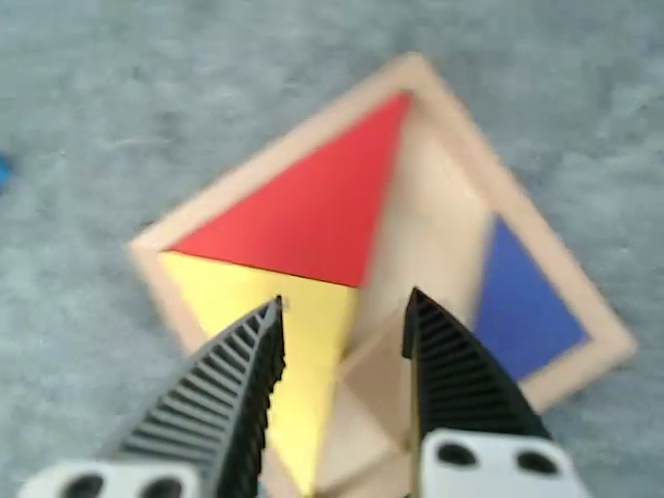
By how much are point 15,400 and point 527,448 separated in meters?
0.177

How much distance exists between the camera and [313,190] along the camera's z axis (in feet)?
0.510

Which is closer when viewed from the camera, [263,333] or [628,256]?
[263,333]

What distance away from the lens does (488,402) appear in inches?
3.51

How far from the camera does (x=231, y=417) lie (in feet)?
0.284

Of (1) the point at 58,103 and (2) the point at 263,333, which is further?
(1) the point at 58,103

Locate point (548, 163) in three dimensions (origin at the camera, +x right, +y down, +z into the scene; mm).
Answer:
(68, -28, 147)

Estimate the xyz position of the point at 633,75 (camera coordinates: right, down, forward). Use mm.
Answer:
(94, -55, 145)

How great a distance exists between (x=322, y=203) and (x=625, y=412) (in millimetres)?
112

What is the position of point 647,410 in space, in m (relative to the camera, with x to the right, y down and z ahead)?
(0.094, 0.046, 0.138)

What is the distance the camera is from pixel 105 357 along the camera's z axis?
0.167m

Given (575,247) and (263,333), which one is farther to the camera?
(575,247)

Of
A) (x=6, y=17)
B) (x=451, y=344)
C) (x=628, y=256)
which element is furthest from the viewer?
(x=6, y=17)

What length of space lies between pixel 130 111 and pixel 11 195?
0.185 ft

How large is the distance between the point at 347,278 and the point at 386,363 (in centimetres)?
3.0

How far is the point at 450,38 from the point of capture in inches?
6.07

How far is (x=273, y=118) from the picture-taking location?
0.533ft

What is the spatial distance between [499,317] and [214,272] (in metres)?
0.094

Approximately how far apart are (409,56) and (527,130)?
0.045 m

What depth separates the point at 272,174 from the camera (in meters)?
0.159

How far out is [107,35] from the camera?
6.94 inches

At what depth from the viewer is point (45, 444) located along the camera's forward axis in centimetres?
16.7

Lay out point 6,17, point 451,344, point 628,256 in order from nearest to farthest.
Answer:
point 451,344 < point 628,256 < point 6,17
